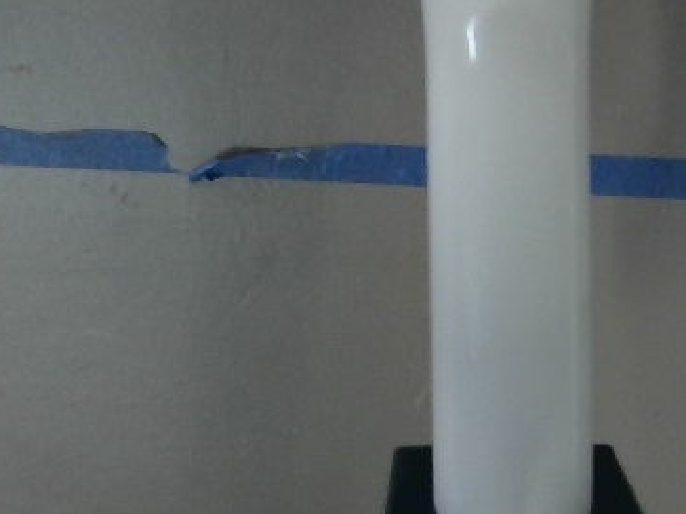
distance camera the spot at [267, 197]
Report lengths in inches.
8.2 in.
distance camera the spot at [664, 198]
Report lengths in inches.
7.6 in.
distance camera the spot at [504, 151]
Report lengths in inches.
4.9 in.
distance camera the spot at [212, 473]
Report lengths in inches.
9.8 in.
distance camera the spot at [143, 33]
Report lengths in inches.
7.6 in.
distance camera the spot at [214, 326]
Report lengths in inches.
8.9 in.
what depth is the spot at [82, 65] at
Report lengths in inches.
7.8 in.
